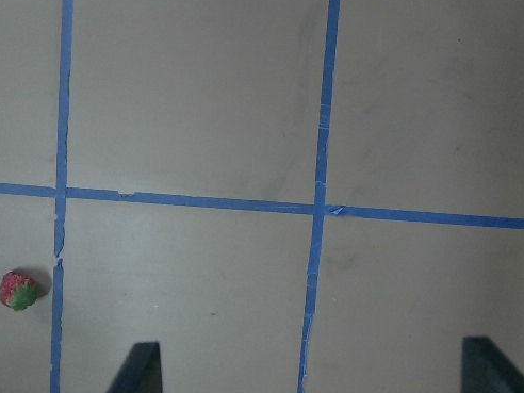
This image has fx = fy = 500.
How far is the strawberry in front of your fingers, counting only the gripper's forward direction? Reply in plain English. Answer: The strawberry lies ahead of the gripper tips, along the gripper axis, by 11.2 inches.
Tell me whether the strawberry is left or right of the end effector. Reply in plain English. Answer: In the photo, the strawberry is found to the left of the gripper.
